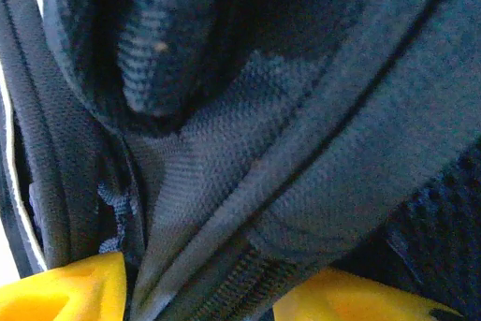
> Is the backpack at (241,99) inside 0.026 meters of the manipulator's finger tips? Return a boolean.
False
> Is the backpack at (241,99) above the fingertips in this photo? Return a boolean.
True
